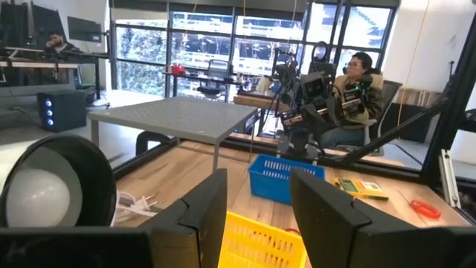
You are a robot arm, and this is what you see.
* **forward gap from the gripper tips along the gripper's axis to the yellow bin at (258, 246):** 0.16 m
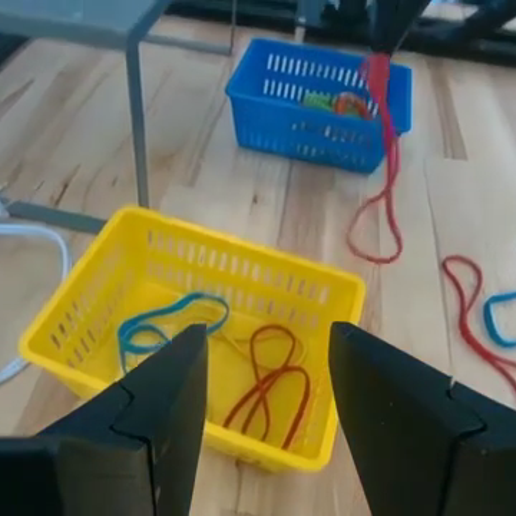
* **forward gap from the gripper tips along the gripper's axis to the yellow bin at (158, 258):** 0.19 m
